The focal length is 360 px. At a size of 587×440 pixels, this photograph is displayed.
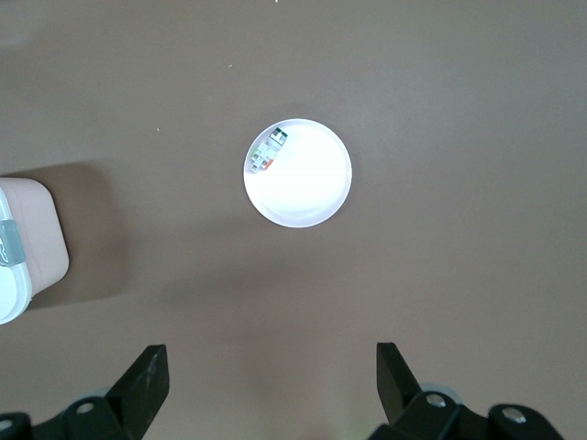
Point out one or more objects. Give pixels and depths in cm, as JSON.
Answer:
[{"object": "pink plate", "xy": [308, 187], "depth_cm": 62.5}]

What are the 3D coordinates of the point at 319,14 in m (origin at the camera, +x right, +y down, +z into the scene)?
(0.040, -0.343, 0.582)

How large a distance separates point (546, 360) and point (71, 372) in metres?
0.92

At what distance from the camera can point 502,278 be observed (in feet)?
2.10

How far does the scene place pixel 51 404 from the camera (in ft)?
2.36

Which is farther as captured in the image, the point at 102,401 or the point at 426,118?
the point at 426,118

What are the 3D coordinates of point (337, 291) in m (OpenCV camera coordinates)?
(0.078, 0.129, 0.657)

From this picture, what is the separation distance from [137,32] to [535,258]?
2.628 feet

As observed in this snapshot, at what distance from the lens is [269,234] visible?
0.64 metres

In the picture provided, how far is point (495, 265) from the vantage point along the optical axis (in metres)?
0.64

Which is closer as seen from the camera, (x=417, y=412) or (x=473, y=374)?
(x=417, y=412)

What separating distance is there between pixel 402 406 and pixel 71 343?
0.77m

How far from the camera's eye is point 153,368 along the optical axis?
0.13 metres

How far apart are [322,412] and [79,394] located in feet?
1.62

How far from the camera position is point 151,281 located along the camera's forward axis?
2.190 feet

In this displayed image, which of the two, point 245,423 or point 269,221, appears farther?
point 245,423

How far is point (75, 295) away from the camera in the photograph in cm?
67.9

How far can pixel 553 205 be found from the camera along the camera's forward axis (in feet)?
2.02
